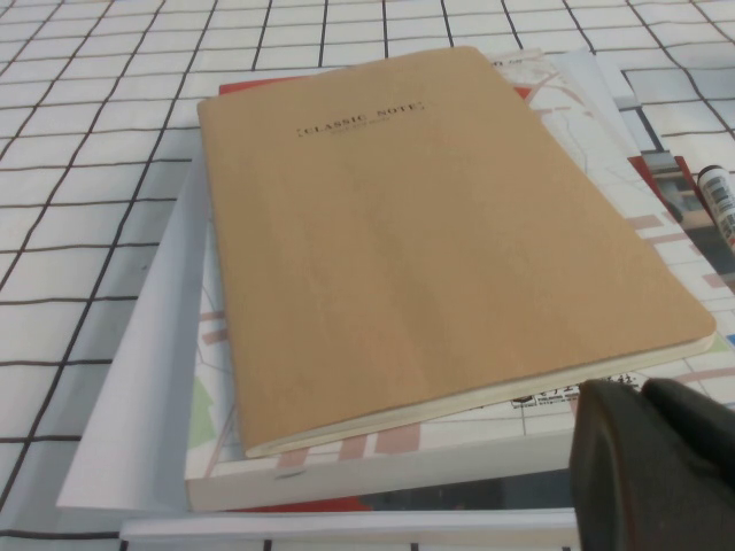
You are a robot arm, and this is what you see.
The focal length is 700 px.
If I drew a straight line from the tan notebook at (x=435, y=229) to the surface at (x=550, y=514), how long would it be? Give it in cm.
Around 11.6 centimeters
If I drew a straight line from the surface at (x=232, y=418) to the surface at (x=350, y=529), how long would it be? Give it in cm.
Around 5.3 centimeters
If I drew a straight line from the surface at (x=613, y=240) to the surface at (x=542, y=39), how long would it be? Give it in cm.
Around 30.8 centimeters
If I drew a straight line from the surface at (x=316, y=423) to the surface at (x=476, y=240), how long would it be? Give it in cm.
Around 10.0 centimeters
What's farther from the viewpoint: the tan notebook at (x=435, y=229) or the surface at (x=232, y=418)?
The tan notebook at (x=435, y=229)
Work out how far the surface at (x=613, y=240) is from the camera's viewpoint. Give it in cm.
Around 26.6 centimeters
